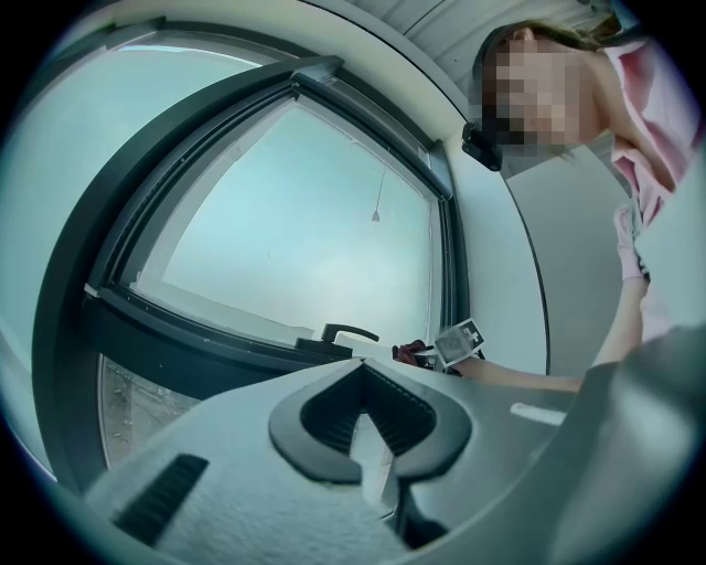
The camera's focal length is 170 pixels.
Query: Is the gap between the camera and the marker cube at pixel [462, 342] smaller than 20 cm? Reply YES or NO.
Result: NO
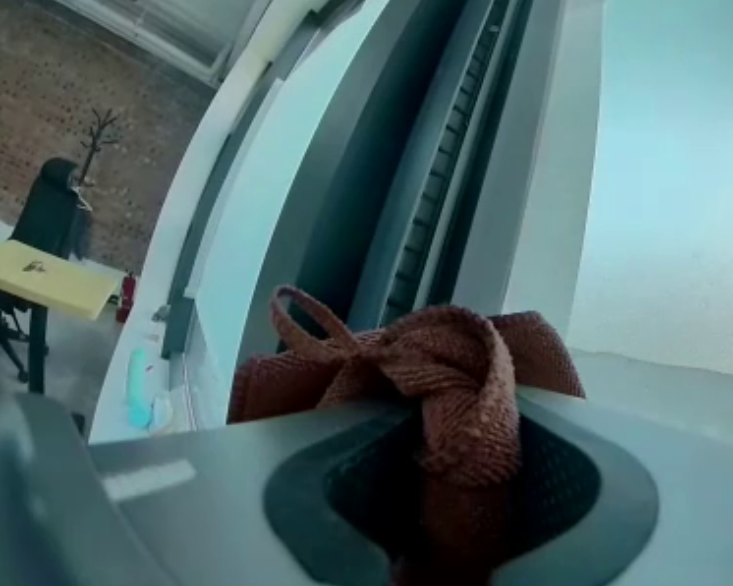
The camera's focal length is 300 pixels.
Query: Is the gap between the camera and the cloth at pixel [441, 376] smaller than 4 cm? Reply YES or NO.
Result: NO
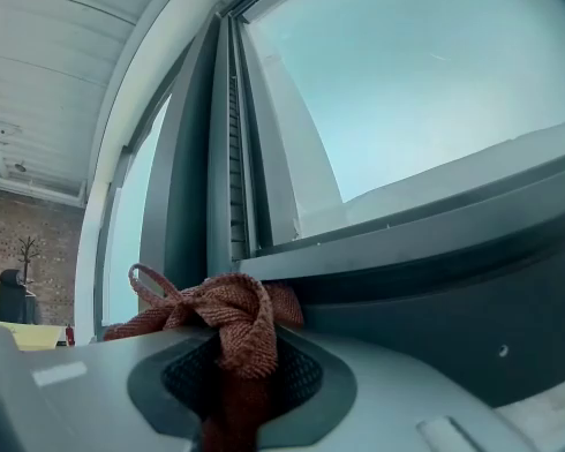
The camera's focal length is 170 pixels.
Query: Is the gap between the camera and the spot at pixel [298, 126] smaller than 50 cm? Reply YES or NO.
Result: YES
